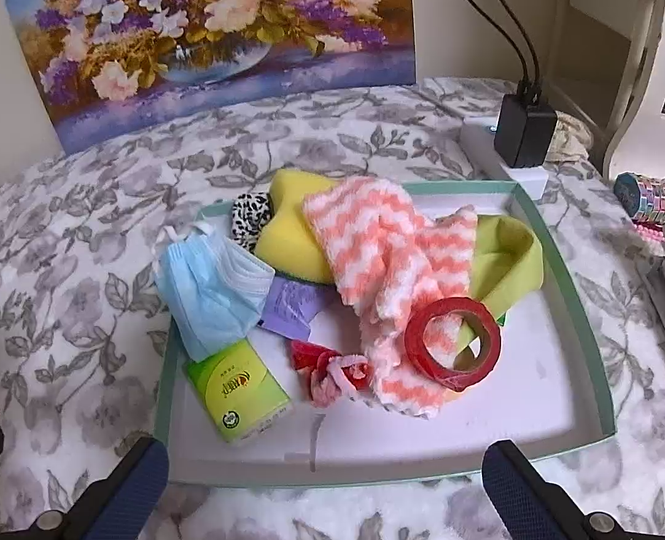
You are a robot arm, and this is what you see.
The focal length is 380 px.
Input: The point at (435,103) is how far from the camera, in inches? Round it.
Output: About 18 inches from the camera.
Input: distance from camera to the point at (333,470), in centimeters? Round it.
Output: 21 centimeters.
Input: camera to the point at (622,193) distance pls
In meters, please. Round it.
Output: 0.34 meters, roughly.
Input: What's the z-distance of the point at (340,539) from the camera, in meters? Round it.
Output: The depth is 0.18 meters.
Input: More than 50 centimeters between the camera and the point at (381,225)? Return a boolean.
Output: False
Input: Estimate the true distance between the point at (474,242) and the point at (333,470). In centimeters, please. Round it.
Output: Looks like 18 centimeters.
